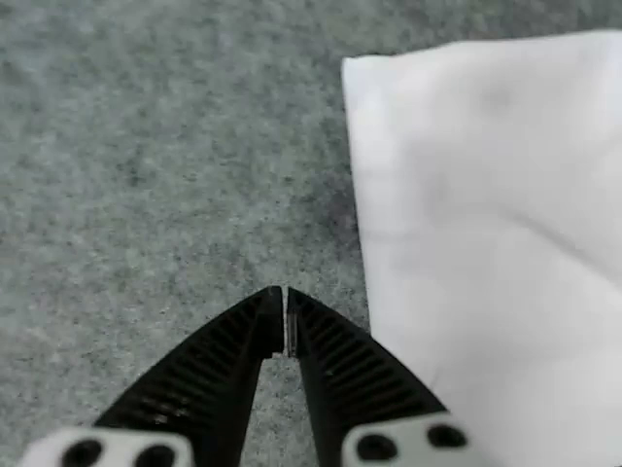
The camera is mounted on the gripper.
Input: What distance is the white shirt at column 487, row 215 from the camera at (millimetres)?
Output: I'd say 159 millimetres.
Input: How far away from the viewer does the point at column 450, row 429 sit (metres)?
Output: 0.078 metres from the camera.
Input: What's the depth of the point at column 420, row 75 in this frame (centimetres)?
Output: Estimated at 14.8 centimetres.
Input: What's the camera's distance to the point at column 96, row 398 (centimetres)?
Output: The depth is 16.3 centimetres.
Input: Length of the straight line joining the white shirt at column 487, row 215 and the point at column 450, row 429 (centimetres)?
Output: Approximately 9.9 centimetres.
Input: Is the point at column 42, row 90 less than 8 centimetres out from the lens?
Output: no
